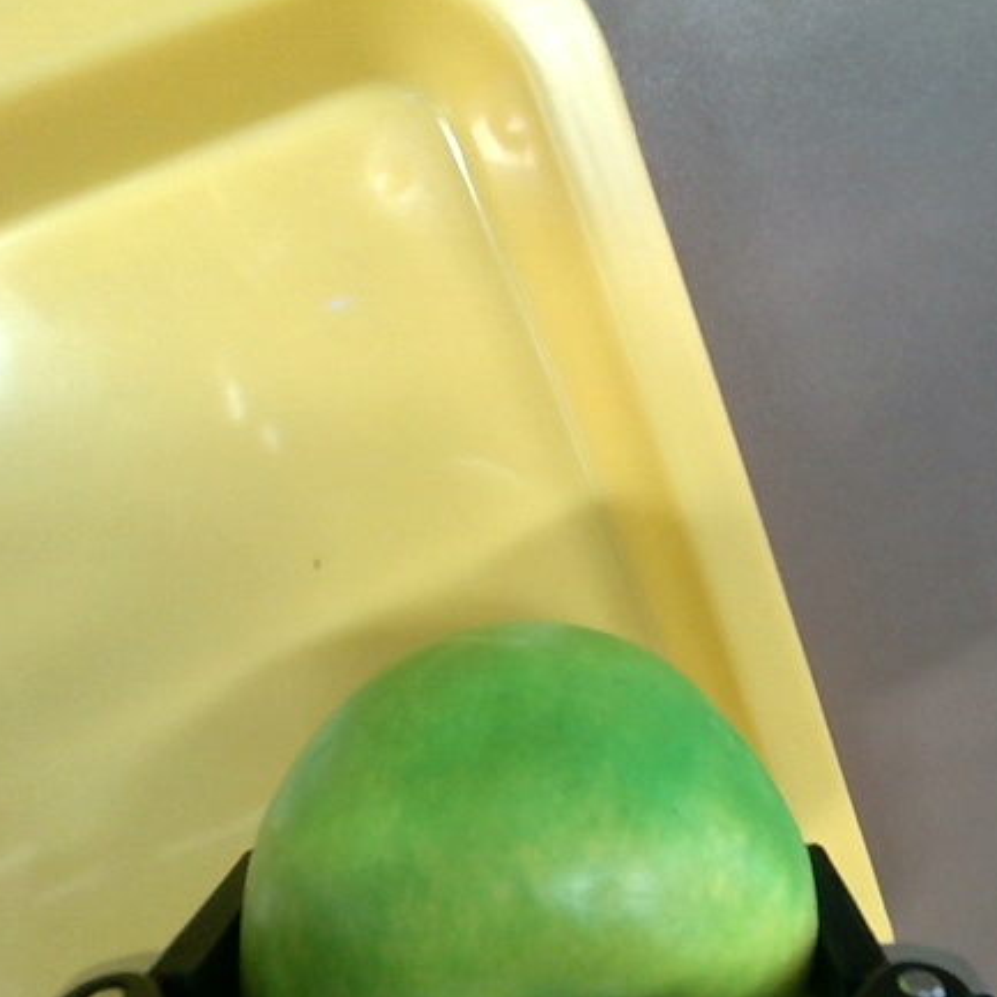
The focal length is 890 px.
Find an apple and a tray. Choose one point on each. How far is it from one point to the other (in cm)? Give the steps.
Apple: at (530, 880), depth ~ 10.4 cm
Tray: at (279, 362), depth ~ 15.9 cm
Gap in the image plane ~ 8.7 cm
Depth gap = 15.9 - 10.4 = 5.5 cm
Total distance = sqrt(gap in the image plane**2 + depth gap**2) = sqrt(8.7**2 + 5.5**2) = 10.3 cm
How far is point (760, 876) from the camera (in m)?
0.12
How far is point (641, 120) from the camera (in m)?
0.17
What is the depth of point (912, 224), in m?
0.18
